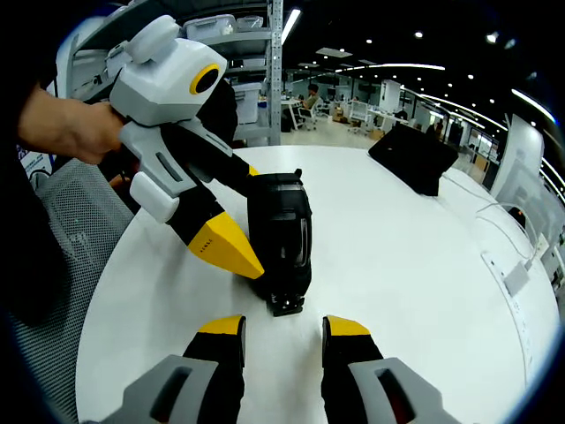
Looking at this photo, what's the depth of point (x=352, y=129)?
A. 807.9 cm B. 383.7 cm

B. 383.7 cm

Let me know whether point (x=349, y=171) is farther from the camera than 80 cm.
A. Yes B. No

B. No

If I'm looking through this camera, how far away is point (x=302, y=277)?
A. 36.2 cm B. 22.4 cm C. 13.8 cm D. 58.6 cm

C. 13.8 cm

